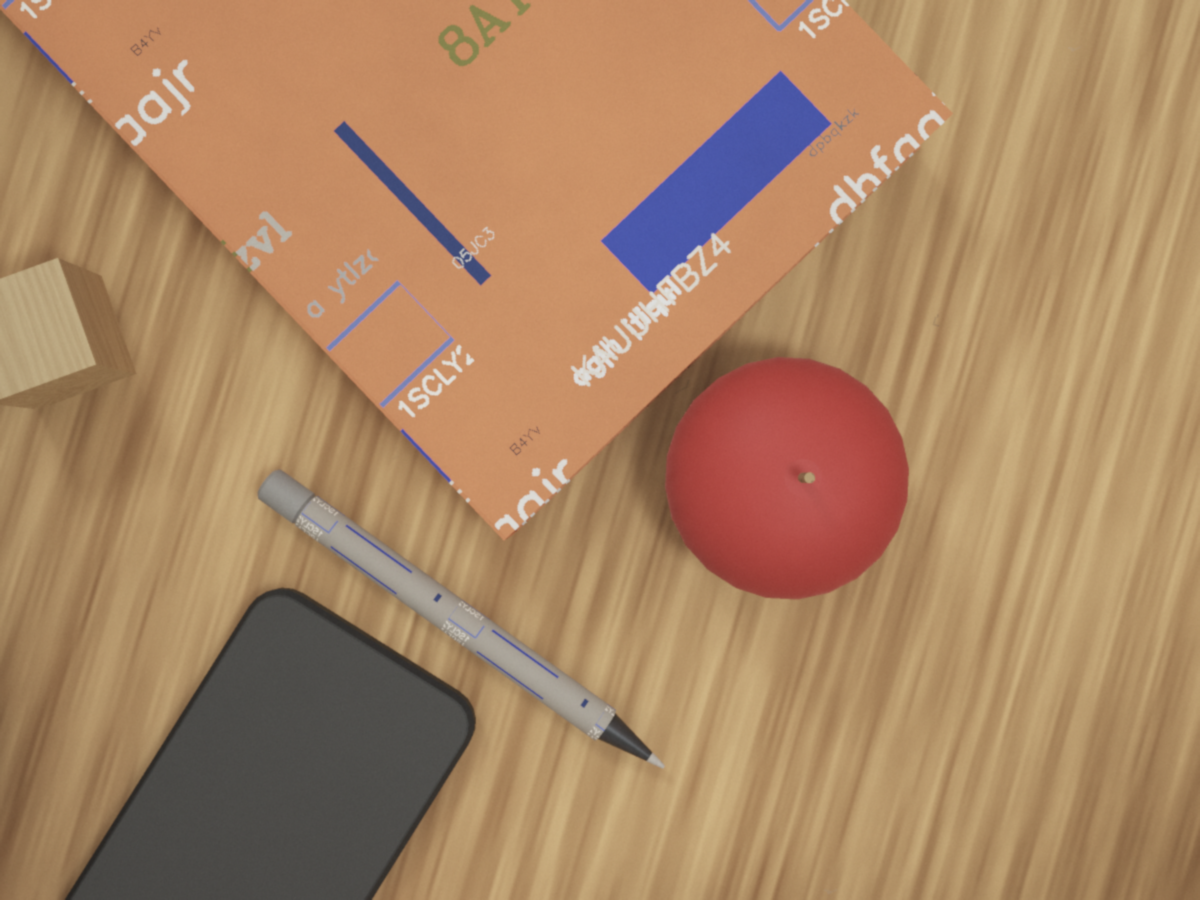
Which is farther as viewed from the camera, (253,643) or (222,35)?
(253,643)

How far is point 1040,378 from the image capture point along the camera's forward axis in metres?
0.37

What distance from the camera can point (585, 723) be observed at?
36.0 cm

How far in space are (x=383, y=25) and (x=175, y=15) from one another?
2.14 inches

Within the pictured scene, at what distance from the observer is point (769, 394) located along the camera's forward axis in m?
0.32

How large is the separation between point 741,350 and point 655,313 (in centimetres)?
4.4

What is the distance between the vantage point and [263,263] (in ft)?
1.11

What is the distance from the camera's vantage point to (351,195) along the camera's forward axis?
0.34 m

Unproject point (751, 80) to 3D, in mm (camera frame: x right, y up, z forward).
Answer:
(40, 97, 339)

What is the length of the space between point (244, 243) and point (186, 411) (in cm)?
6.0

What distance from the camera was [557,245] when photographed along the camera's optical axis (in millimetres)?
338

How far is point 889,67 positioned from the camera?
339mm

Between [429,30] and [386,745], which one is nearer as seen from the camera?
[429,30]

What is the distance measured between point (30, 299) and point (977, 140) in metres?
0.27

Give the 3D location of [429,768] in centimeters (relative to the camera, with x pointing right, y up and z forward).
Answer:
(-4.7, -8.9, 36.1)

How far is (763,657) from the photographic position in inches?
14.57
